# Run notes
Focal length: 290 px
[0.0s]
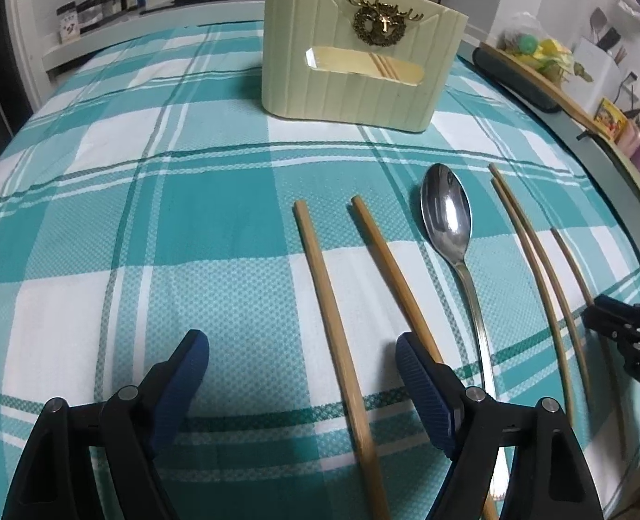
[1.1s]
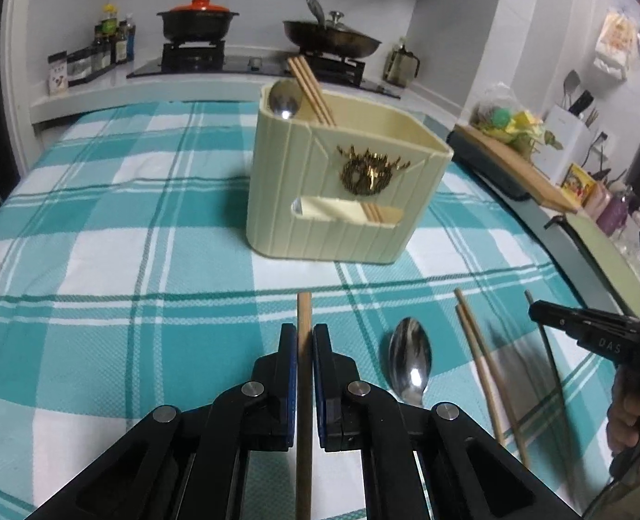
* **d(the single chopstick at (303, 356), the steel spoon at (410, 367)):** 10.8 cm.
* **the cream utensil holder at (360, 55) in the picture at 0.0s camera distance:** 17.3 cm.
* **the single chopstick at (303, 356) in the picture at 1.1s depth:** 11.4 cm.
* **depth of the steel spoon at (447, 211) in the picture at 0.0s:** 15.8 cm.
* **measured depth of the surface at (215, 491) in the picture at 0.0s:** 8.0 cm.
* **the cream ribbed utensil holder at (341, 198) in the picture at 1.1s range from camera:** 21.7 cm.
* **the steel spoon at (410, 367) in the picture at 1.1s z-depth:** 18.7 cm.
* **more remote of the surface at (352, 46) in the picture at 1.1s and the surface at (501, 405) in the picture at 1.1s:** The surface at (352, 46) in the picture at 1.1s.
